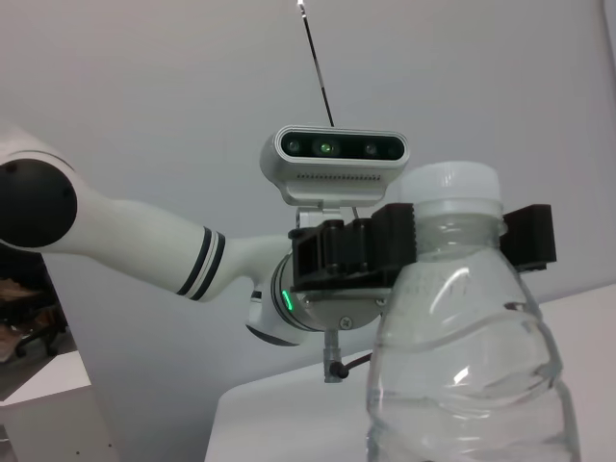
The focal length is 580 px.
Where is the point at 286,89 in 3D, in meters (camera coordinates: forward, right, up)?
(0.715, -0.035, 0.175)

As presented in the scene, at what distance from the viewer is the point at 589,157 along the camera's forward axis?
75.4cm

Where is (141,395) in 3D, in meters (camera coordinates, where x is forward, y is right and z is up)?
(0.773, -0.227, -0.214)

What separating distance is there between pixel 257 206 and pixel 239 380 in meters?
0.237

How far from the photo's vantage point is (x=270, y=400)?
0.716 meters

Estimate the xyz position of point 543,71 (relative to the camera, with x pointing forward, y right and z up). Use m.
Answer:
(0.730, 0.284, 0.200)

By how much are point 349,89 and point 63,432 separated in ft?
4.149

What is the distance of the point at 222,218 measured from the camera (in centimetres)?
73.9

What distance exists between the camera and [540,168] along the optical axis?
2.474ft

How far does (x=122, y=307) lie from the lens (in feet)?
2.456

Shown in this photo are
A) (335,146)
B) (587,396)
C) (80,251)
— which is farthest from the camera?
(587,396)

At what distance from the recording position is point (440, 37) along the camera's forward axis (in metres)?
0.716

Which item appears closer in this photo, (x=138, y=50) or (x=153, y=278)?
(x=153, y=278)

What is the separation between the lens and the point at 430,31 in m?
0.714

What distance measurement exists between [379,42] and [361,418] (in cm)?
43.9

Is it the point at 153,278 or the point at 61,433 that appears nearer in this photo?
the point at 153,278

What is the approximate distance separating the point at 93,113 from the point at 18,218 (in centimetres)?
37.4

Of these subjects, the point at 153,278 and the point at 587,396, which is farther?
the point at 587,396

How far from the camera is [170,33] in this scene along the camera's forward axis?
69.2 cm

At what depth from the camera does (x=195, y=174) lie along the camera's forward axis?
726 mm

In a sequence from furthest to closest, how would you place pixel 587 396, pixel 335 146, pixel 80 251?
pixel 587 396 → pixel 80 251 → pixel 335 146

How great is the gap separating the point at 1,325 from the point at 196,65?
8.442 feet

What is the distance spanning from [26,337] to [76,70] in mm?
2495
